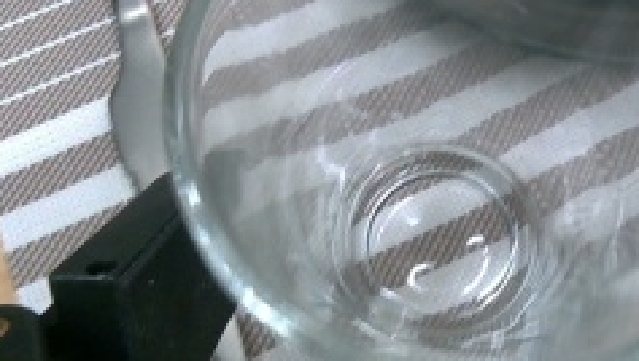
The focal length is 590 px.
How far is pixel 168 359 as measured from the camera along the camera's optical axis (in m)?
0.08

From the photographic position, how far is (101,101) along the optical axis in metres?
0.19

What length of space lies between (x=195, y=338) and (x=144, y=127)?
0.11 m

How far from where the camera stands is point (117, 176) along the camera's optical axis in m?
0.18

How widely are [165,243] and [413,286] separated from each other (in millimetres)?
89

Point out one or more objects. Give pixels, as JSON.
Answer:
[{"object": "glass", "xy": [473, 122]}]

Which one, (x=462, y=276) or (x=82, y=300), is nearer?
(x=82, y=300)

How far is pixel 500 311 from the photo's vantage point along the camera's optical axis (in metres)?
0.14

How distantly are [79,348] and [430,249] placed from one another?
101 mm

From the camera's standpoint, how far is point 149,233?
0.258ft

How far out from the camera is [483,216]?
0.510ft

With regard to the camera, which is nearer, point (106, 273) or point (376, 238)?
point (106, 273)

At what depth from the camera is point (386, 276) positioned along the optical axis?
0.511 ft

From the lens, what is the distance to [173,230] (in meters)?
0.08

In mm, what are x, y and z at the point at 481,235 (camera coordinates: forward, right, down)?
(154, 44, 15)

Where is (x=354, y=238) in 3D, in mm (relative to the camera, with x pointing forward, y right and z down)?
(157, 10, 15)

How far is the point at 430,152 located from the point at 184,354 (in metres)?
0.09

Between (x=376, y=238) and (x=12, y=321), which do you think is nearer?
(x=12, y=321)
